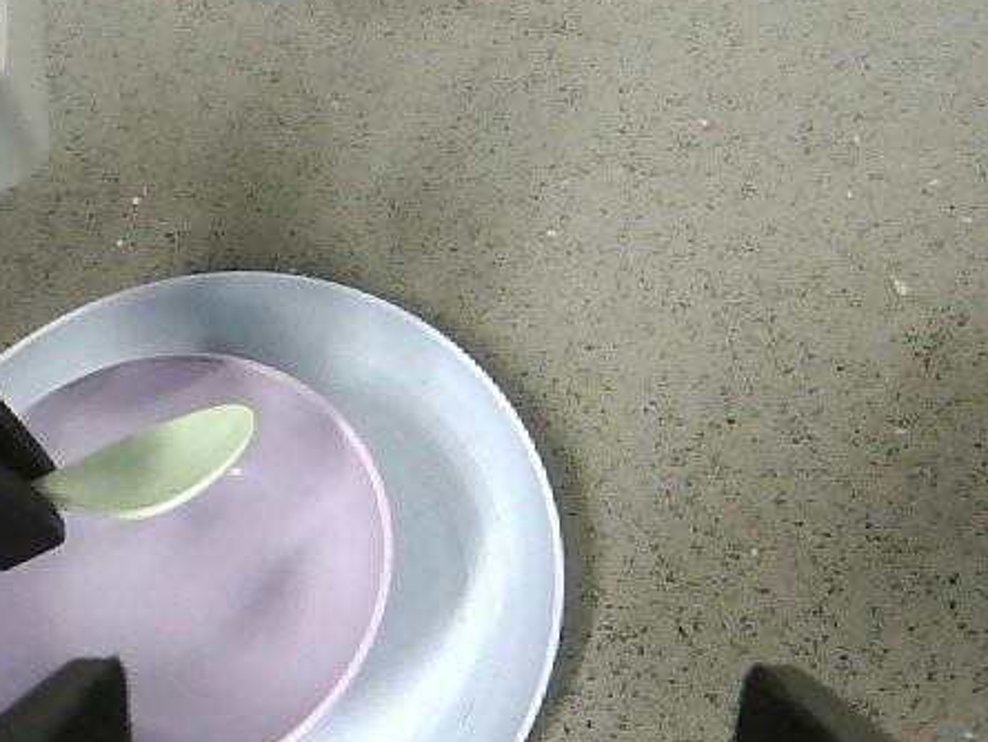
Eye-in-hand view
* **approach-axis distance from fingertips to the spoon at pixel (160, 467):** 0.174 m
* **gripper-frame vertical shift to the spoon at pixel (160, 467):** down by 0.036 m
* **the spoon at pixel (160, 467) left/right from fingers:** left by 0.073 m
